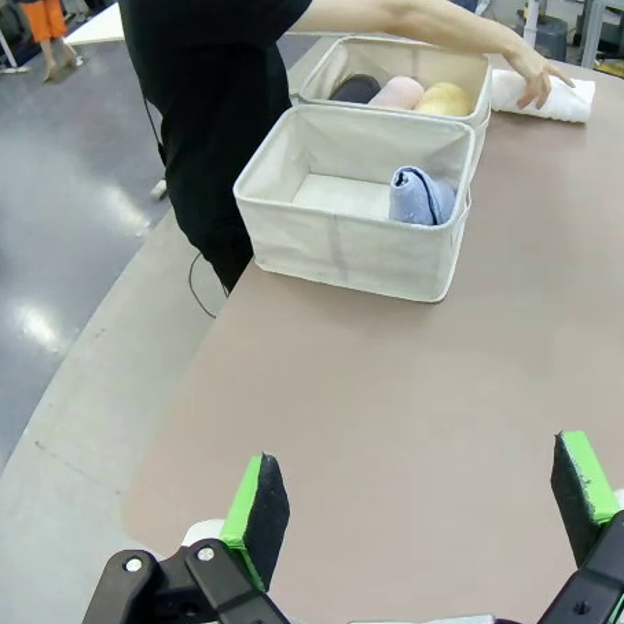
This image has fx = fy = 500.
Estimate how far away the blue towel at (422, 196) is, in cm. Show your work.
Real span ≈ 5.8 cm
Edges: (419, 223), (425, 174)
Apparent span = √((425 − 419)² + (223 − 174)²) = 49 px
Distance from the camera = focal length × real span / apparent span = 500 × 5.8 / 49 = 59.2 cm
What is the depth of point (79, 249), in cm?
197.6
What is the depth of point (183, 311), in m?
1.744
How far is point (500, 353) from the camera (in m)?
0.616
